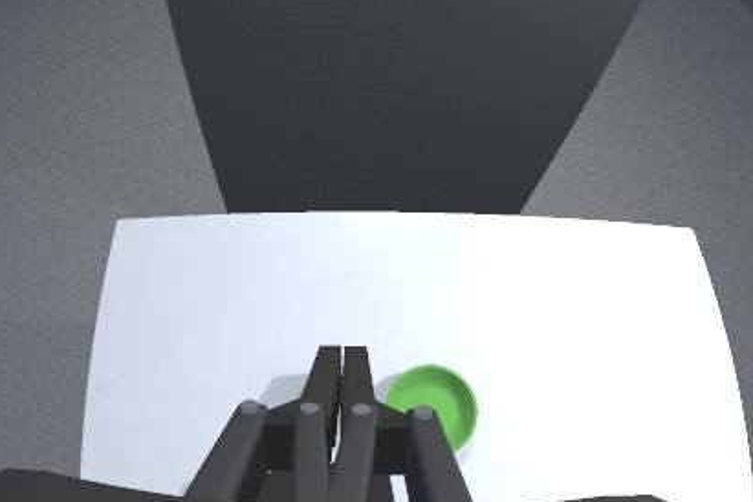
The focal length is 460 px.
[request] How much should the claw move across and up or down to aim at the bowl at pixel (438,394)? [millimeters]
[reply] Move 69 mm right and 113 mm down to align with the bowl.
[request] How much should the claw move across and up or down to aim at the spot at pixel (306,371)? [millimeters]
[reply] Move 38 mm left and 97 mm down to align with the spot at pixel (306,371).
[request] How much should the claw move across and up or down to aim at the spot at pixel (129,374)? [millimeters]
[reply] Move 192 mm left and 99 mm down to align with the spot at pixel (129,374).
